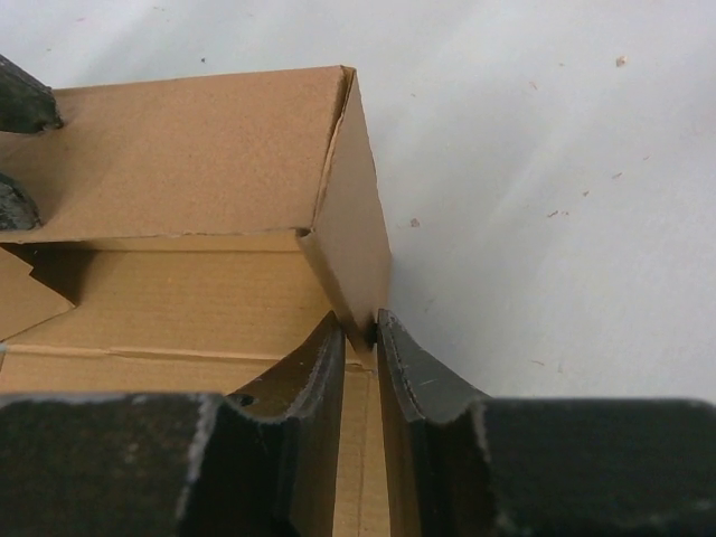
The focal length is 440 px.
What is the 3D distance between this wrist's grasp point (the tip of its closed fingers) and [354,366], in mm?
34

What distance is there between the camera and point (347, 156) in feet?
0.35

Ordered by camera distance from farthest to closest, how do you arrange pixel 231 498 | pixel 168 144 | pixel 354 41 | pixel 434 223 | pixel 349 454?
pixel 354 41
pixel 434 223
pixel 349 454
pixel 168 144
pixel 231 498

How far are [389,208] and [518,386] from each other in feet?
0.30

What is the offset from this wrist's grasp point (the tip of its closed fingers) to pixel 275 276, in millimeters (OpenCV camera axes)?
(-35, -11, 40)

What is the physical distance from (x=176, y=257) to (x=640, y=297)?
0.640ft

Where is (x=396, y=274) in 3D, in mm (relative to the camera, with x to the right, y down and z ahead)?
(16, 5, 184)

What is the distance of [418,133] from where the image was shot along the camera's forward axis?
20.8 centimetres

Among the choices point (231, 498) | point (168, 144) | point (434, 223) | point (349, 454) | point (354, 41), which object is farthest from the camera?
point (354, 41)

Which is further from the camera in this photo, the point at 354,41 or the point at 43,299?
the point at 354,41

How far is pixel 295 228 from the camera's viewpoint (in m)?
0.09

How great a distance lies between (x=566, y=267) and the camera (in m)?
0.17

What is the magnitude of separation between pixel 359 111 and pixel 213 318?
114 mm

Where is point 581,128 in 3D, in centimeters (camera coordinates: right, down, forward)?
(10.0, -6.1, 19.6)

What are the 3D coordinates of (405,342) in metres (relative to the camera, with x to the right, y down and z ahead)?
(0.012, 0.020, 0.112)

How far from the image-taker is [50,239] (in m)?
0.10

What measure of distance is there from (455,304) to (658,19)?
17.4cm

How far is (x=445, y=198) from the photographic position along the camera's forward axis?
0.19 m

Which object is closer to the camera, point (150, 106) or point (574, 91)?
point (150, 106)

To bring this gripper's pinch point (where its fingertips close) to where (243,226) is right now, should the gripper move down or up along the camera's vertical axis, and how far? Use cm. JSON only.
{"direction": "up", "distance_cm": 2.4}

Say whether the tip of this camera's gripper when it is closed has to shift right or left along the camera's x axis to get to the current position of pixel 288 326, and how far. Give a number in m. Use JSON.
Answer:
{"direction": "left", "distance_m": 0.028}

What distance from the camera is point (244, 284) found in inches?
7.51

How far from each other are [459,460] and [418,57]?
0.22 meters

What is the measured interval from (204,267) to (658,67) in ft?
0.75

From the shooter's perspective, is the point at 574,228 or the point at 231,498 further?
the point at 574,228

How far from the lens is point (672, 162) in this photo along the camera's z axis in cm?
18.3

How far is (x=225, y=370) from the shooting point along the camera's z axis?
0.591 ft
